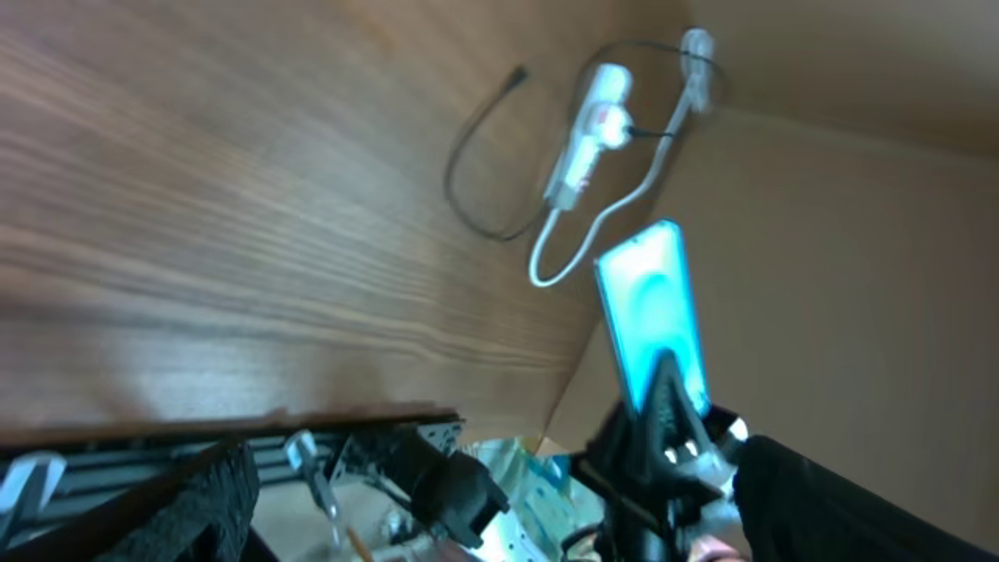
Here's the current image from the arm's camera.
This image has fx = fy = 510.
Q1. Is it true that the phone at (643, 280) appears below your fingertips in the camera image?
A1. No

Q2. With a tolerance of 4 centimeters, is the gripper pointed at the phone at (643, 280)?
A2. No

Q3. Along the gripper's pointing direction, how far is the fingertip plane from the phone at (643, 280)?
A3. 20 centimeters

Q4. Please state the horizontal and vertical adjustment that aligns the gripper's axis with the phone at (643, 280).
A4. Right 9 centimeters, down 6 centimeters

